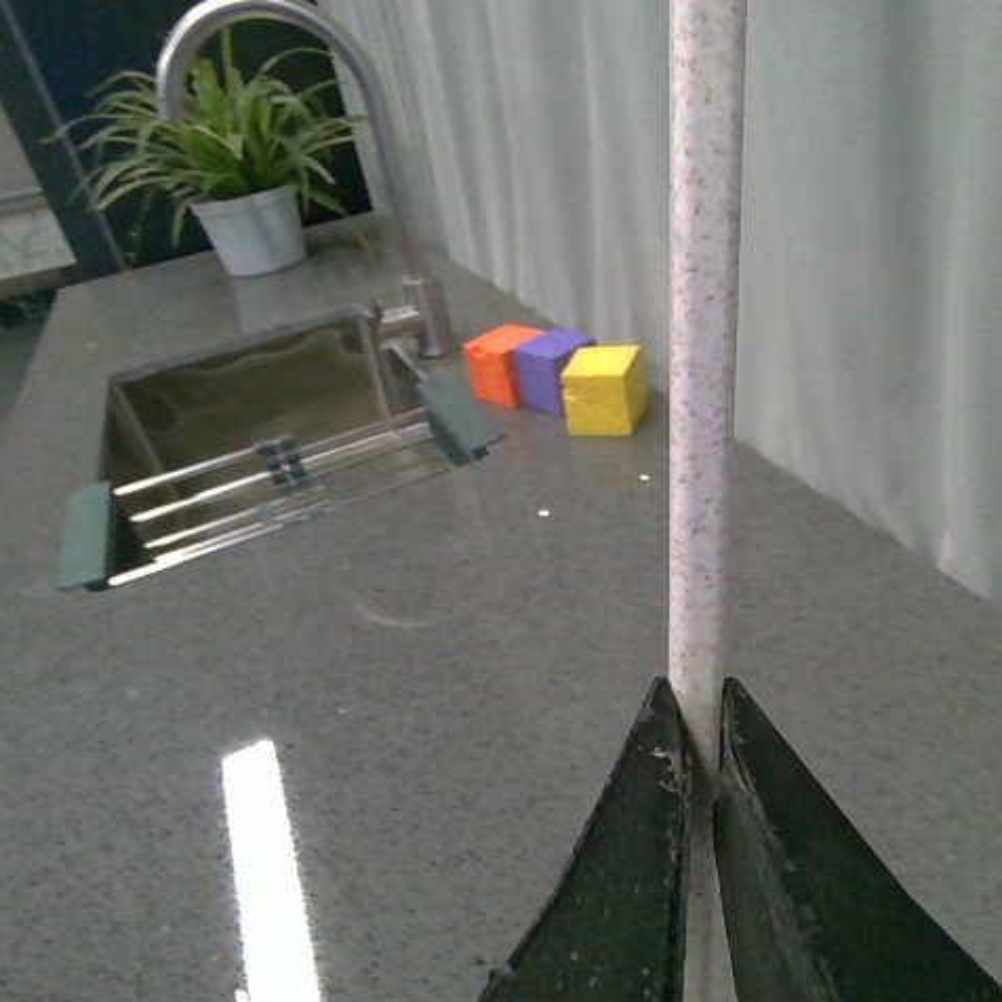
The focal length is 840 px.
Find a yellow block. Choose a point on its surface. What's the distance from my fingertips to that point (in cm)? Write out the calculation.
Where the fingertips would meet: at (670, 703), depth: about 10.0 cm
Yellow block: at (600, 377), depth: about 74.6 cm
Ahead = object depth - fingertip depth = 74.6 - 10.0 = 64.6 cm
Right of the fingertips: about -1.2 cm
Down from the fingertips: about -14.5 cm
Total distance = sqrt(ahead^2 + right^2 + down^2) = sqrt(64.6^2 + (-1.2)^2 + (-14.5)^2) = 66.2 cm
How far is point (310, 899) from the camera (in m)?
0.398
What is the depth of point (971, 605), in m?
0.507
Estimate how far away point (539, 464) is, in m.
0.751
